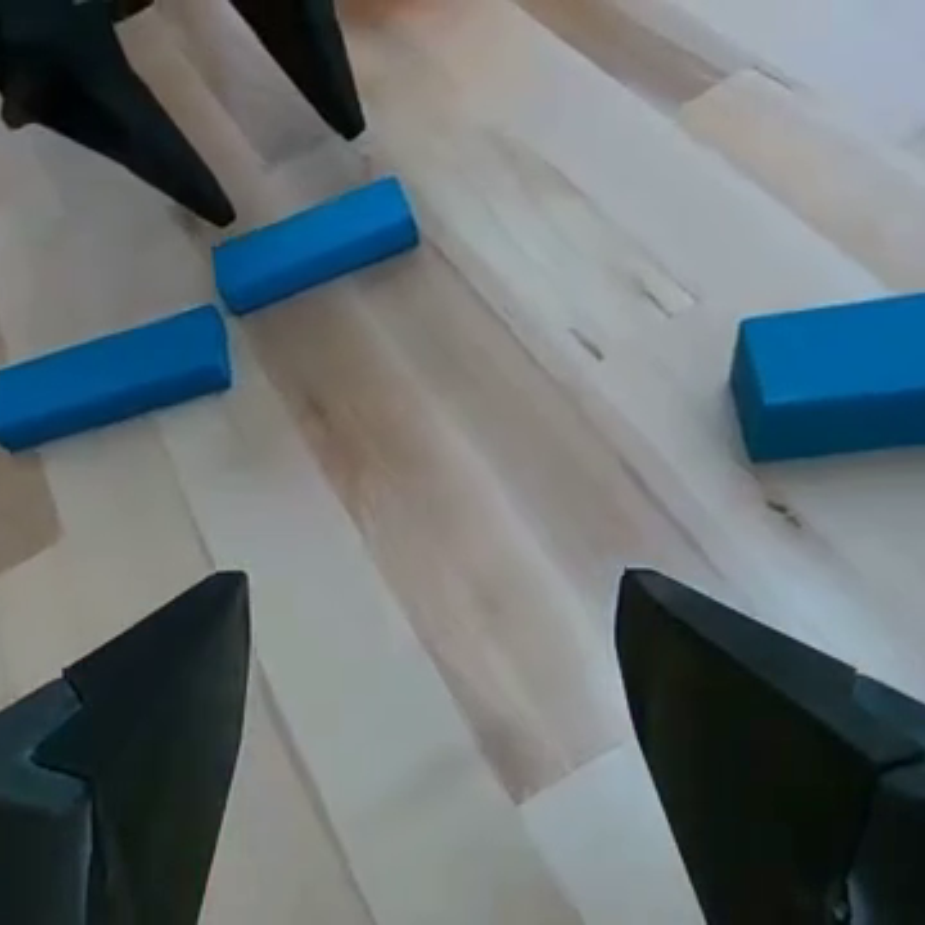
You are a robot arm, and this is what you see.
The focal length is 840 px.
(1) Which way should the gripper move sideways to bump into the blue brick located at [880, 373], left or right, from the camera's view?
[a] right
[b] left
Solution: [a]
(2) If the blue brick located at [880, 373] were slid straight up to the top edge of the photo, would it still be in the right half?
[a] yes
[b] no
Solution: [a]
